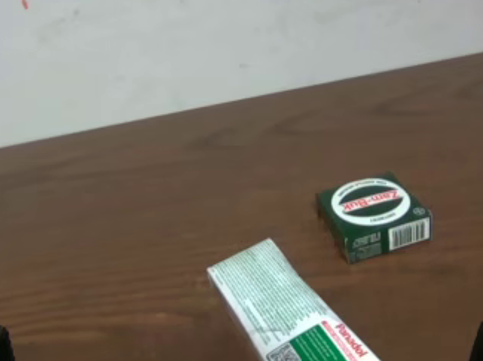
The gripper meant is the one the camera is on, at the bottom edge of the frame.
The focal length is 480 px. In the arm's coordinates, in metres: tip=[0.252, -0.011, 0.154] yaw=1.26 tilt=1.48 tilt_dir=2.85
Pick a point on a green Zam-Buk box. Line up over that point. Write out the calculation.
Green Zam-Buk box: pixel (378, 219)
Going straight down, the gripper lands: below the picture
Offset right in the picture ≈ 0.080 m
Offset up in the picture ≈ 0.208 m
Picture right, in the arm's axes = (cos(yaw), sin(yaw)) = (cos(1.26), sin(1.26)) = (0.306, 0.952)
Picture up, in the arm's axes = (-sin(yaw), cos(yaw)) = (-0.952, 0.306)
Move = offset right * picture right + offset up * picture up = 0.080 * (0.306, 0.952) + 0.208 * (-0.952, 0.306) = (-0.174, 0.140) m
Goal = tip + move = (0.252, -0.011) + (-0.174, 0.140) = (0.078, 0.129) m
Length of the move = sqrt((-0.174)^2 + 0.140^2) = 0.223 m
Lined up already (within 0.02 m)? 0.223 >= 0.02, so no
